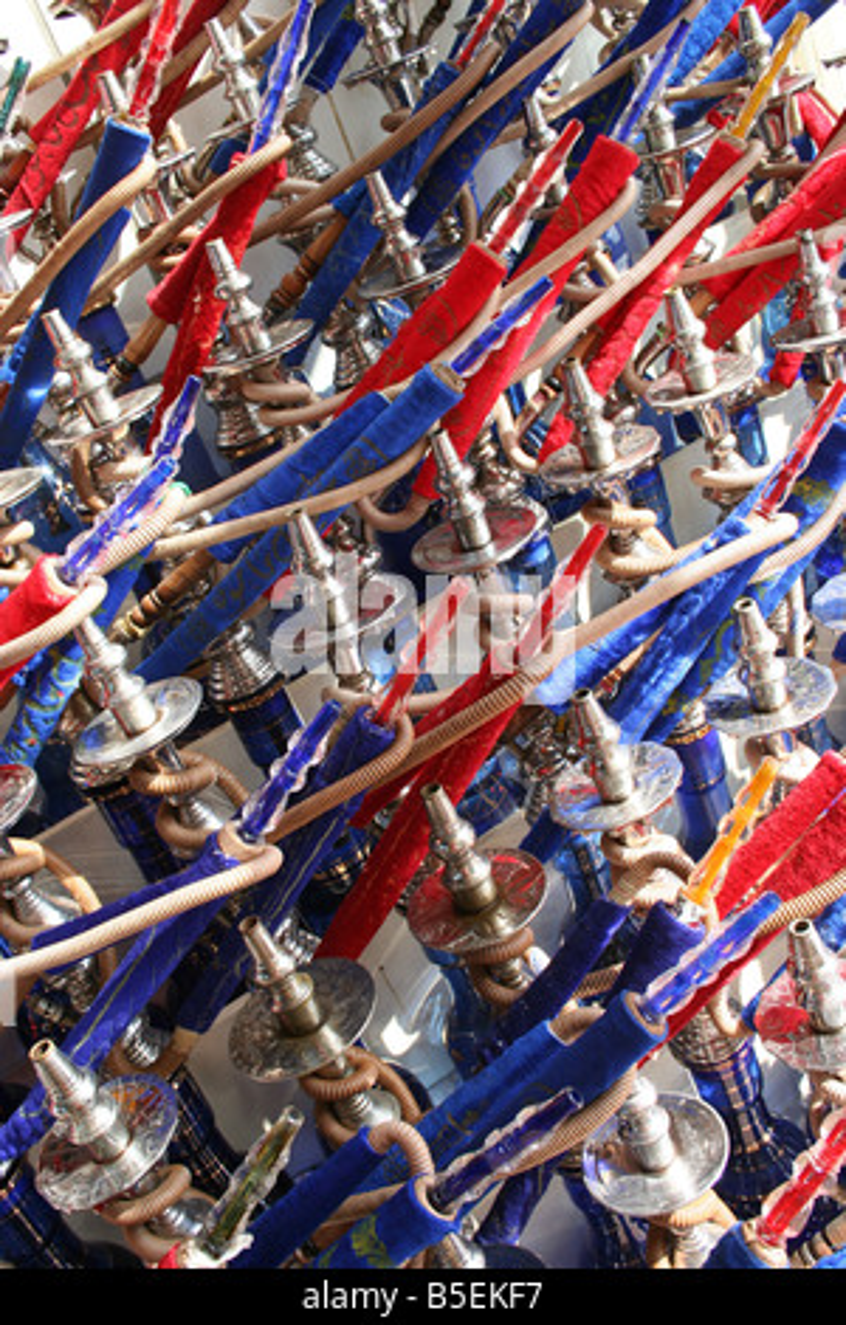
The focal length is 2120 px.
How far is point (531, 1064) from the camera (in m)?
1.582
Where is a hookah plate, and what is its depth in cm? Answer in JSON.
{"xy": [314, 1047], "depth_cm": 165.1}
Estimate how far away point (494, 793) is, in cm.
212.1
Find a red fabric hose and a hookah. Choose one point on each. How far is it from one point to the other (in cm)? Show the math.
Red fabric hose: pixel (554, 235), depth ≈ 198.4 cm
Hookah: pixel (475, 920), depth ≈ 173.8 cm
Gap in the image plane ≈ 61.8 cm
Depth gap = 198.4 - 173.8 = 24.6 cm
Straight-line distance = √(gap in the image plane² + depth gap²) = √(61.8² + 24.6²) = 66.5 cm
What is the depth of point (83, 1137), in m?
1.553
